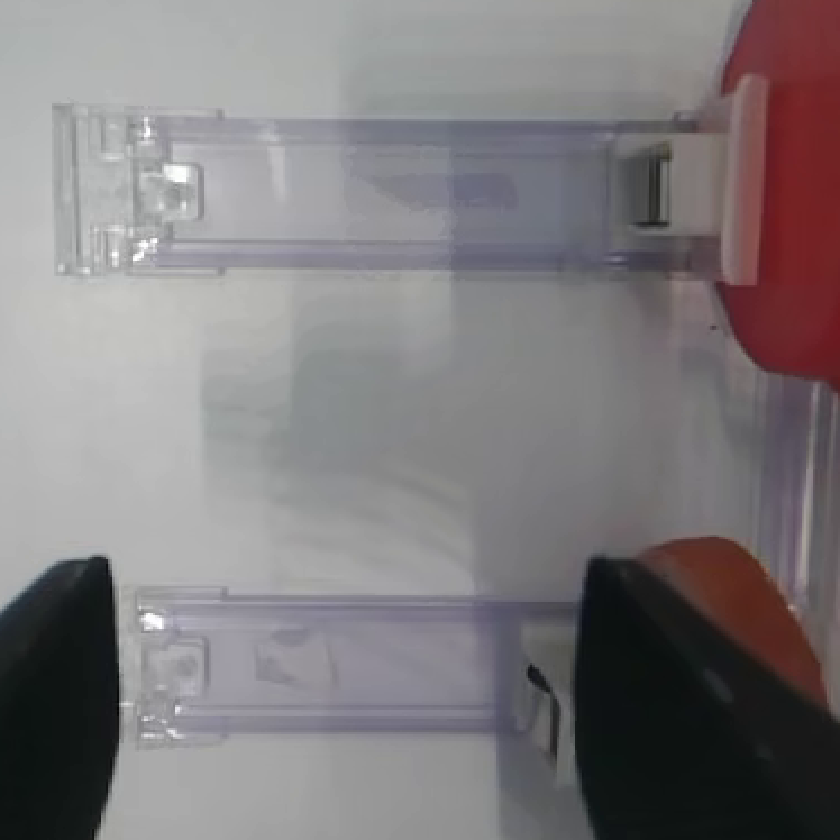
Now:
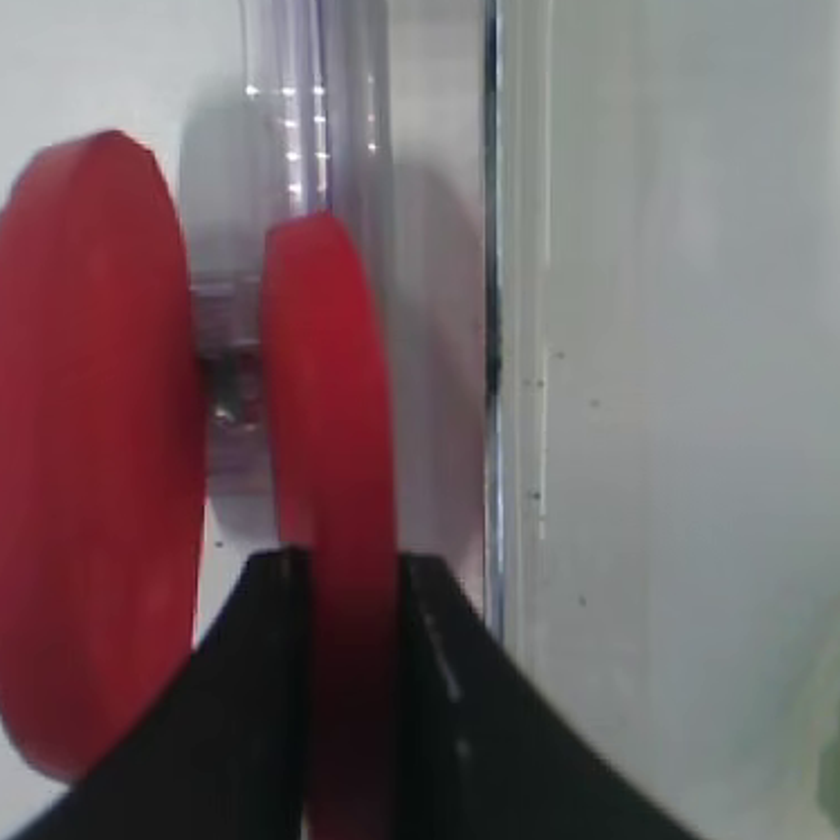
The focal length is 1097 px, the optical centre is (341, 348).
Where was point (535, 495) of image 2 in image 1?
out of view
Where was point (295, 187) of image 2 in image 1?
hidden
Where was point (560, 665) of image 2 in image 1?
out of view
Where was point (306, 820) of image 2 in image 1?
on the gripper
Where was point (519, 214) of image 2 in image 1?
out of view
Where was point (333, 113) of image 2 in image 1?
hidden
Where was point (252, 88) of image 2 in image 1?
out of view
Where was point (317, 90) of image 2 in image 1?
out of view
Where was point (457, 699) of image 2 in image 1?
on the gripper
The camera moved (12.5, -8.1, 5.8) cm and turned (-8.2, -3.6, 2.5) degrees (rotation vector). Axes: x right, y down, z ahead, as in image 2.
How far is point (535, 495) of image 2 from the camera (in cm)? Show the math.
Match in image 1: out of view, so can't triangulate
Depth by eye ~ 18.7 cm
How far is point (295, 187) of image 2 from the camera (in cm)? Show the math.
Match in image 1: hidden, so can't triangulate
Depth by eye ~ 17.4 cm
